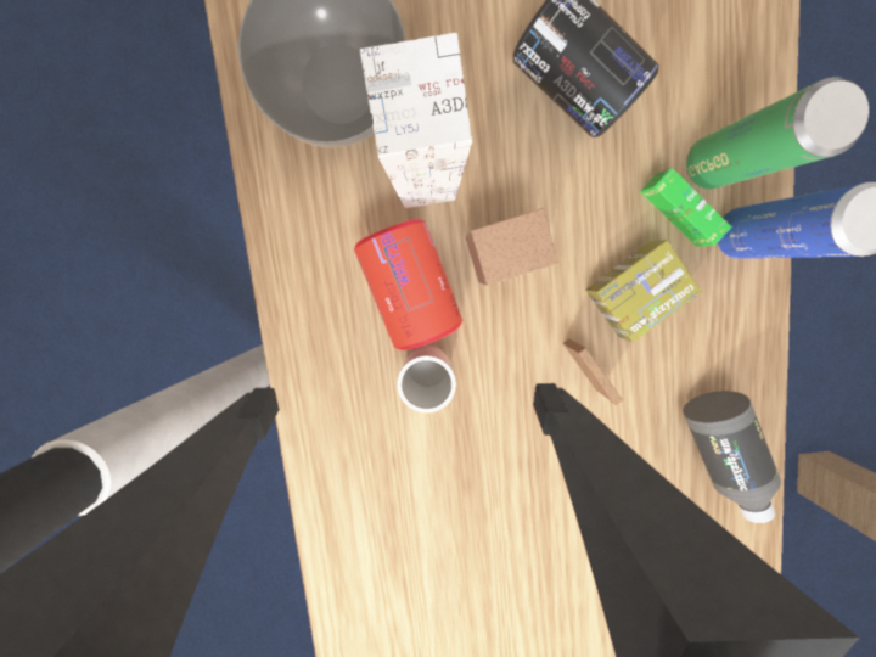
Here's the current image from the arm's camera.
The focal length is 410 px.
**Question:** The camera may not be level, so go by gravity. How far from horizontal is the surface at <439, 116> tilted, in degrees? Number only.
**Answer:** 0

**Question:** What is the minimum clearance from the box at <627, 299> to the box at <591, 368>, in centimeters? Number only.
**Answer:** 4.4

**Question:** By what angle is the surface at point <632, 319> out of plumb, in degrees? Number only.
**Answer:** 90

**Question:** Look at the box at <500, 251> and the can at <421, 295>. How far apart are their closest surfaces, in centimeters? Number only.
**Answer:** 3.0

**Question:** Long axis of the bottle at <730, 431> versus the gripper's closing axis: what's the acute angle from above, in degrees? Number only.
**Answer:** 64

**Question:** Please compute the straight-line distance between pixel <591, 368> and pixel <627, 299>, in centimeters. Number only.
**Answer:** 7.8

